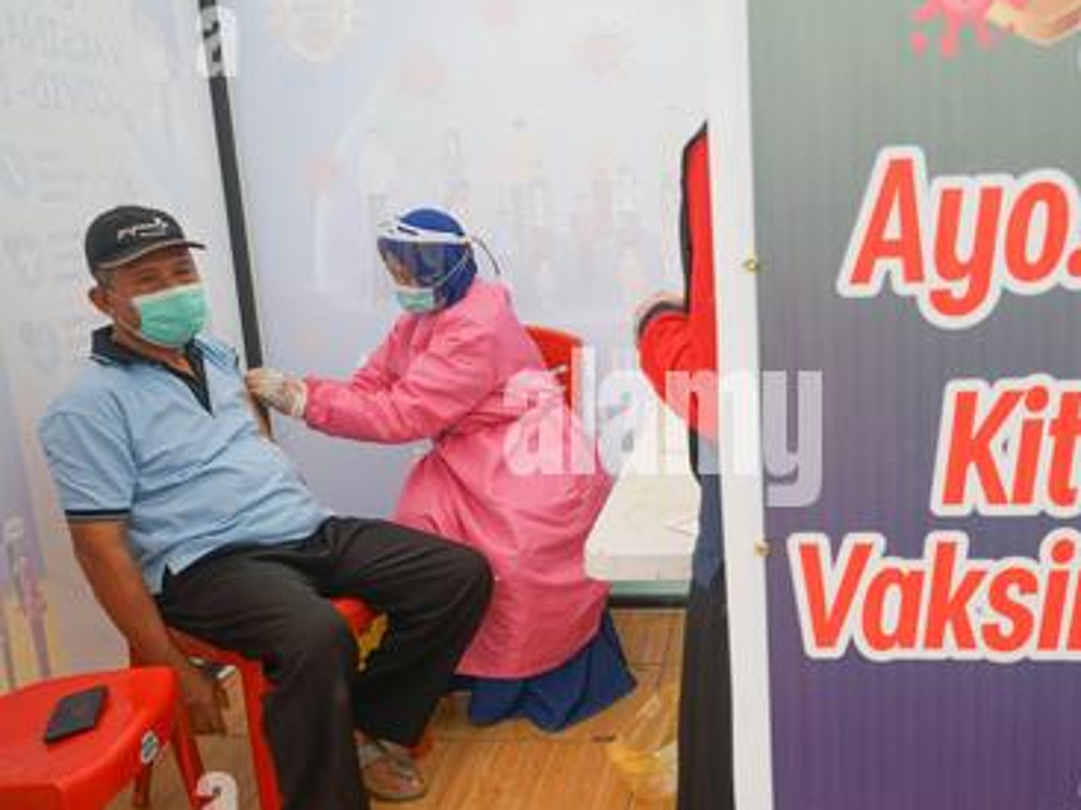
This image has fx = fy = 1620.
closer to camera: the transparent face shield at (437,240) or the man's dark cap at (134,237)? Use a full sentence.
In the depth comparison of the transparent face shield at (437,240) and the man's dark cap at (134,237), the closer one is the man's dark cap.
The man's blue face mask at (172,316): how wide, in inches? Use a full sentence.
The span of the man's blue face mask at (172,316) from edge to edge is 5.5 in.
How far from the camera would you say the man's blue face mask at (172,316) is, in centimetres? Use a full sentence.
The distance between the lens and the man's blue face mask at (172,316) is 307.8 cm.
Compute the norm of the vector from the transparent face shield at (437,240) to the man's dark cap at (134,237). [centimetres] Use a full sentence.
As the crow flies, the transparent face shield at (437,240) to the man's dark cap at (134,237) is 68.2 cm.
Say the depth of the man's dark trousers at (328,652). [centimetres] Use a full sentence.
The camera is separated from the man's dark trousers at (328,652) by 300.5 cm.
